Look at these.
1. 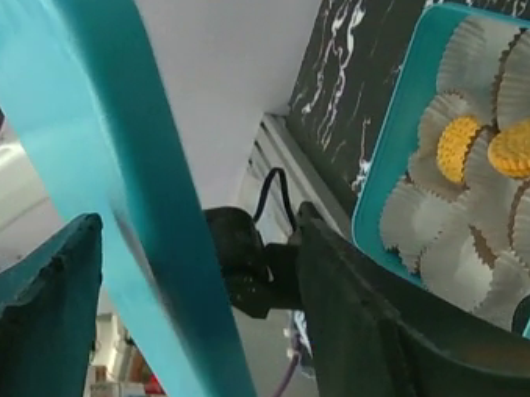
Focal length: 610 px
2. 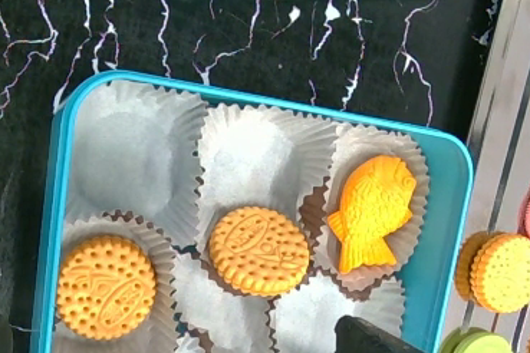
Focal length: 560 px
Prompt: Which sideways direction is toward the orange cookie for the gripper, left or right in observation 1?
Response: right

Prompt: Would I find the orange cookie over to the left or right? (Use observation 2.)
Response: left

